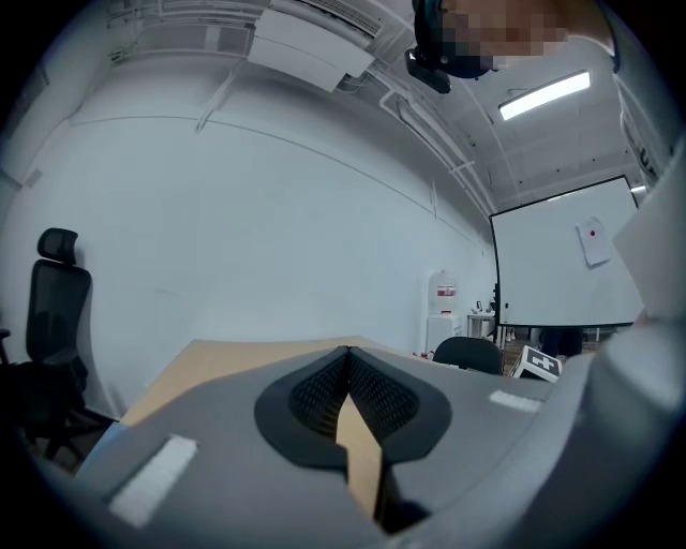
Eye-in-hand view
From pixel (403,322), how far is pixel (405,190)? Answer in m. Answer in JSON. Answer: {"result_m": 1.34}
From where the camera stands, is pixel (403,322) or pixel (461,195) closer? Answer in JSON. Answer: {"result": "pixel (403,322)"}
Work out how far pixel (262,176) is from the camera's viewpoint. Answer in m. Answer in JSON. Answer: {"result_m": 0.83}
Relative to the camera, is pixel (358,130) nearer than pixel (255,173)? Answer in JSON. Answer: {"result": false}
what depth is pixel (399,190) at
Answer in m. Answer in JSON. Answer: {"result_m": 1.49}
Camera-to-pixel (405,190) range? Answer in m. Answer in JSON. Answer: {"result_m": 1.56}
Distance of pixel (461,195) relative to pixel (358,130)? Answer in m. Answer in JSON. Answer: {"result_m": 2.48}
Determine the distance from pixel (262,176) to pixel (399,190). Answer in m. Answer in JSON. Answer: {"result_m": 1.27}
